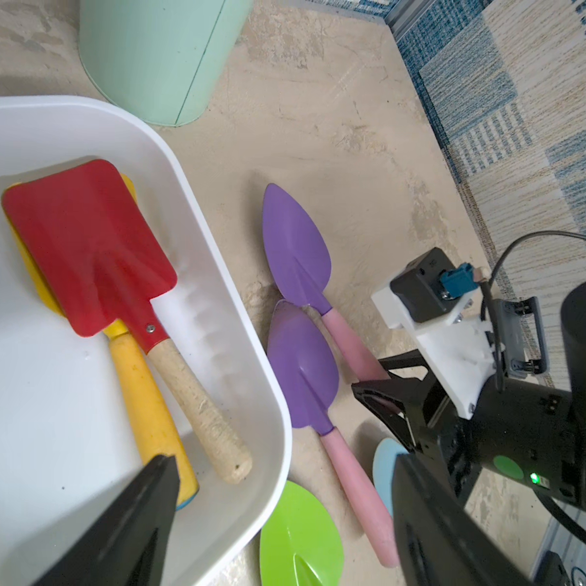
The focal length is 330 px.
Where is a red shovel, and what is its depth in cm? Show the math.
Pixel: (75, 218)
Opposite edges: (52, 175), (227, 481)
Size in the image = √((227 − 52)² + (481 − 175)²) = 353 px
Physical size ≈ 20.3 cm
Distance from the camera = focal length × physical size ÷ size in the image = 330 × 20.3 ÷ 353 = 19.0 cm
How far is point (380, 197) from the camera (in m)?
0.41
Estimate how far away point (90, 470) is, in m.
0.19
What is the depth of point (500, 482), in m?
0.39
